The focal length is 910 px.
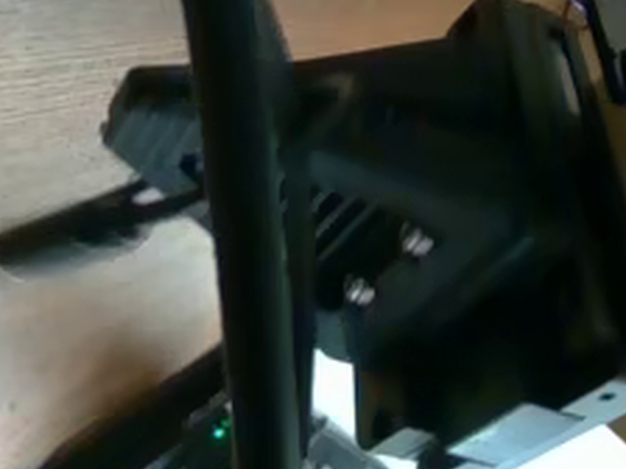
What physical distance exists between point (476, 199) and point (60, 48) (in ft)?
0.381

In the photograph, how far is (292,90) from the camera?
0.177 m

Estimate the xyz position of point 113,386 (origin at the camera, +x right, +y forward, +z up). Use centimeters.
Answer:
(-9.6, 43.7, -7.3)

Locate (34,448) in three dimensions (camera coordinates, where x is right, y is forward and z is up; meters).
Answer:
(-0.124, 0.405, -0.095)

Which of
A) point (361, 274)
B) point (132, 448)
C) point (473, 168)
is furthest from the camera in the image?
point (132, 448)

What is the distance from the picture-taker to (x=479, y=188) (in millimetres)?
172

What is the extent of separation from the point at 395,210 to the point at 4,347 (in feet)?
0.622

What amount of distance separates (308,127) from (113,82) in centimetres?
10.3

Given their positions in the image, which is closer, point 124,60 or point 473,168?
point 473,168

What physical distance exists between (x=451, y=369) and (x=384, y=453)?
26mm

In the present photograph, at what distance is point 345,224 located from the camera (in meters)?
0.199

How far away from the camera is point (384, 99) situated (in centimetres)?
18.0

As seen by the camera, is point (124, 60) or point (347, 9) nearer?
point (124, 60)

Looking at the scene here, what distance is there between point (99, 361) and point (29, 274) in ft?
0.383

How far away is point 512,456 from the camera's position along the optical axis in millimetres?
194

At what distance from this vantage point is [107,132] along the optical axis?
0.179m

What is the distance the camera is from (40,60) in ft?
0.730

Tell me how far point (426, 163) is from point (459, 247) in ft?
0.059

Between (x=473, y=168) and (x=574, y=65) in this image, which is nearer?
(x=473, y=168)

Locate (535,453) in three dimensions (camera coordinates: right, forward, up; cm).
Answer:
(4.7, 19.3, -4.6)

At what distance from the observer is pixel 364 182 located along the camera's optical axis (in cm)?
17.2

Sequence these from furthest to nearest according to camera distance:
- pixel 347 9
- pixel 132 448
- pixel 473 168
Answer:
pixel 132 448, pixel 347 9, pixel 473 168

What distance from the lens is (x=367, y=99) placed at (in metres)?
0.178
